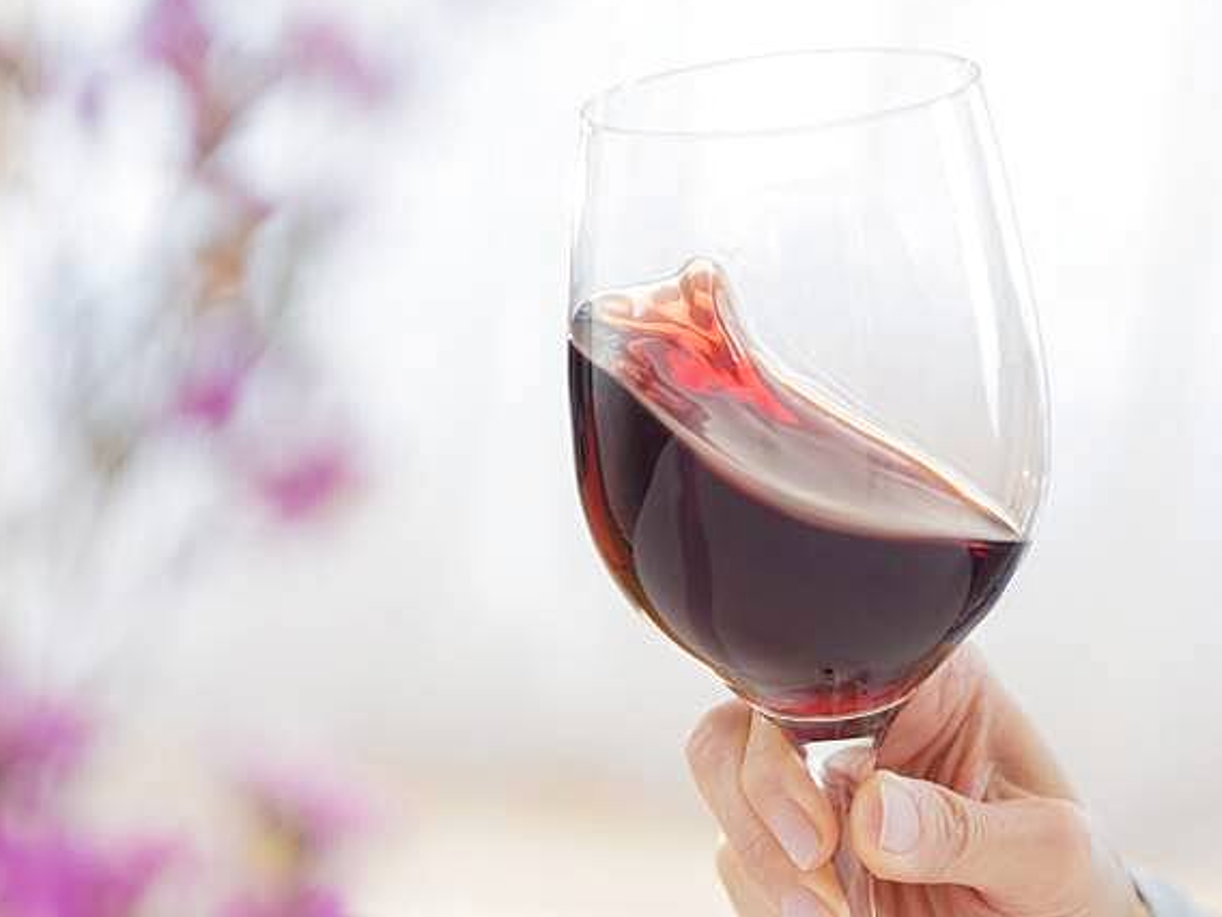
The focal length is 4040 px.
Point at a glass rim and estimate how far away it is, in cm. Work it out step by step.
Location: (779, 128)
Opposite edges: (581, 115), (977, 72)
Span in the image = sqrt((977 - 581)**2 + (115 - 72)**2) = 398 px
Actual span ~ 7.0 cm
Depth = focal length * actual span / span in the image = 4040 * 7.0 / 398 = 71.1 cm
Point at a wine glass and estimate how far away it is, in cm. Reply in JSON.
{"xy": [818, 541], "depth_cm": 71.0}
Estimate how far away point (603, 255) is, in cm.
71.1
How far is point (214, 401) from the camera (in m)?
1.109
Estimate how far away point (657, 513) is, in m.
0.722
